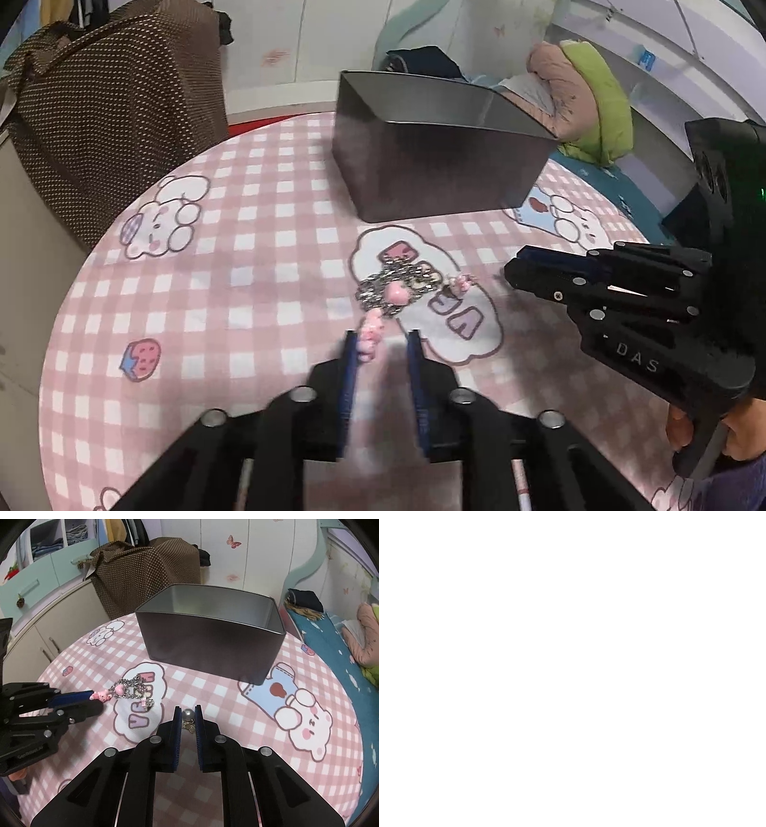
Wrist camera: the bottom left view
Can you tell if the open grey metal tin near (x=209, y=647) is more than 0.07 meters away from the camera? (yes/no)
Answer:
Yes.
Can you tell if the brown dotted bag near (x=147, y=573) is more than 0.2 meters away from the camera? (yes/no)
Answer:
Yes.
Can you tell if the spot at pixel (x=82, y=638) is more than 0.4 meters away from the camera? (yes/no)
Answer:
No.
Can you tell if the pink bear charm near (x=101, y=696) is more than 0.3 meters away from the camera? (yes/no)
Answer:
No.
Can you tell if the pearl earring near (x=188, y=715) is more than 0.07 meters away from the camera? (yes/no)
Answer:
Yes.
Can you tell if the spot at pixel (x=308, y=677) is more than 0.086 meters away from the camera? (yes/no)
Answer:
Yes.
